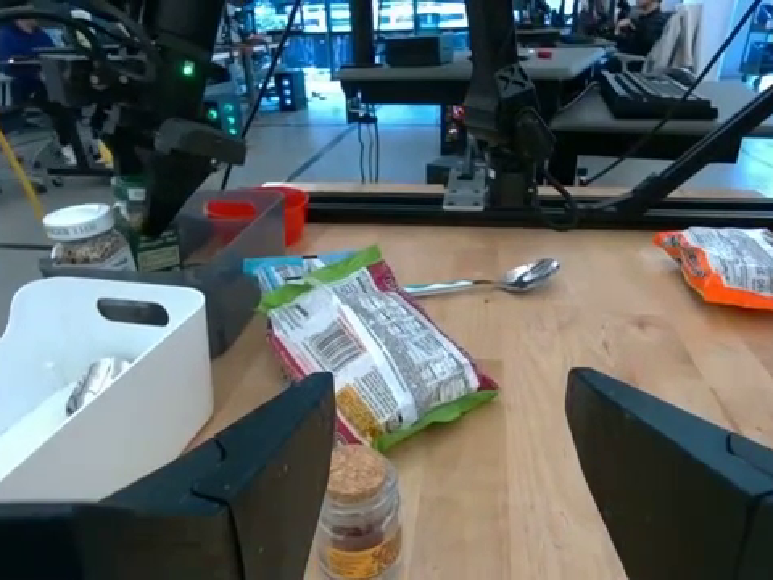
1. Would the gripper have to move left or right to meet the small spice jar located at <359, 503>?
Easy: left.
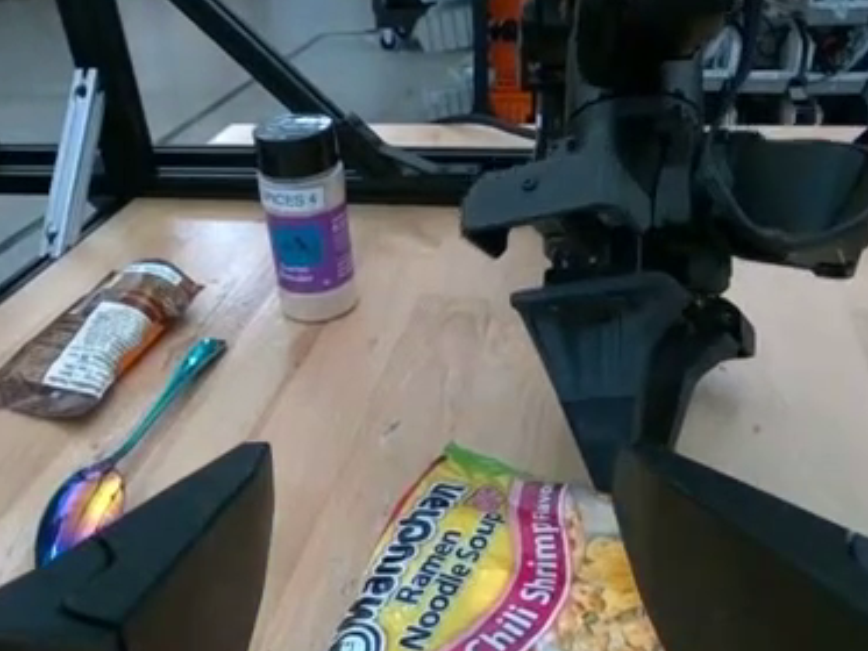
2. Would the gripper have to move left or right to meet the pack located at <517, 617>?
Easy: right.
